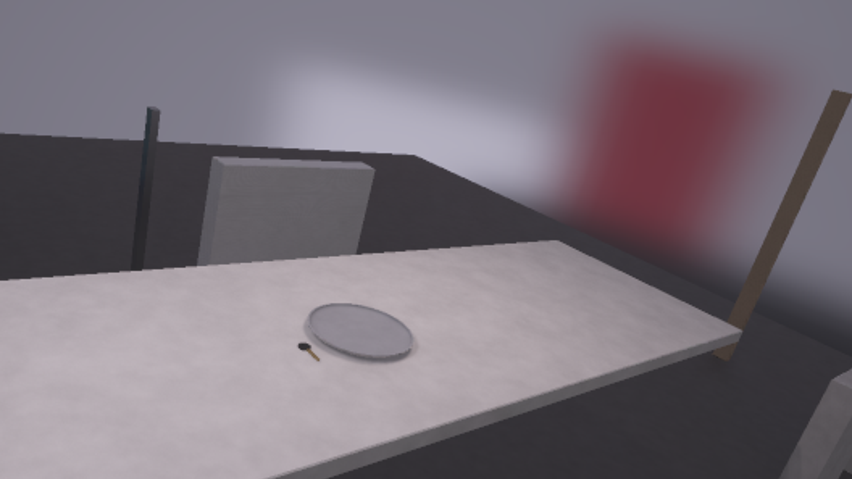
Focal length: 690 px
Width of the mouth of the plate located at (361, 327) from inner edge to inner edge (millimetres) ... 166
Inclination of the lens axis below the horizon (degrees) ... 17
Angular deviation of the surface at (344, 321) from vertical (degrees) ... 90
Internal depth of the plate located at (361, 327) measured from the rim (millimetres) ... 10
